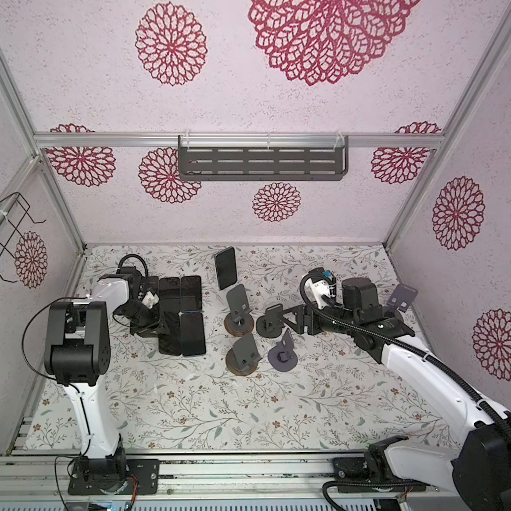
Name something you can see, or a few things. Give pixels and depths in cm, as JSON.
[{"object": "blue case phone", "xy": [190, 291], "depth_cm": 110.1}, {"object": "rear black phone", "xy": [225, 262], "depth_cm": 100.5}, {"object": "aluminium base rail", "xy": [2, 477], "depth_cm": 76.7}, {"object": "grey round stand", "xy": [400, 298], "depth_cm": 98.2}, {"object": "grey stand", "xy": [270, 325], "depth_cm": 96.3}, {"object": "wooden round stand", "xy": [243, 358], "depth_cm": 87.5}]
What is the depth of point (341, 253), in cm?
121.7
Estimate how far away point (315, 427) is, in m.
0.83
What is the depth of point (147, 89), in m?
0.86
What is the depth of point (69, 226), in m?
1.18
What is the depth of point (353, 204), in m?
1.16
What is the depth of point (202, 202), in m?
1.15
